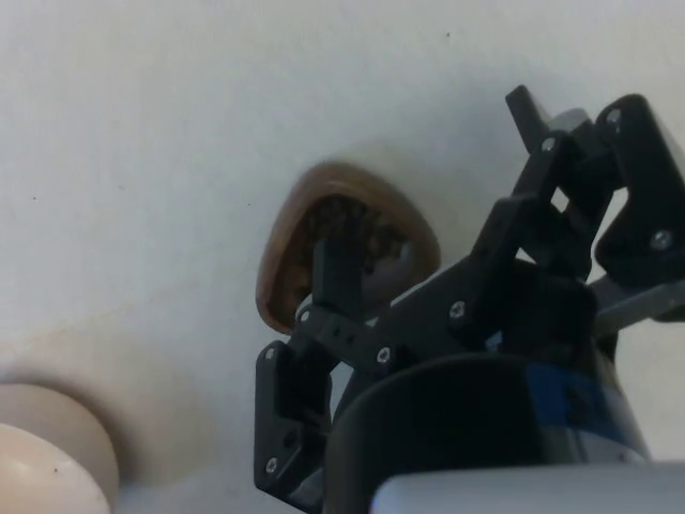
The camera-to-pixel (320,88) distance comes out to 27.8 centimeters.
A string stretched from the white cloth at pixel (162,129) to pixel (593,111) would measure 18.7 centimeters.
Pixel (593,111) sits 27.5 centimeters from the camera.
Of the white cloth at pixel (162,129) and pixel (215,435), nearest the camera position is the white cloth at pixel (162,129).
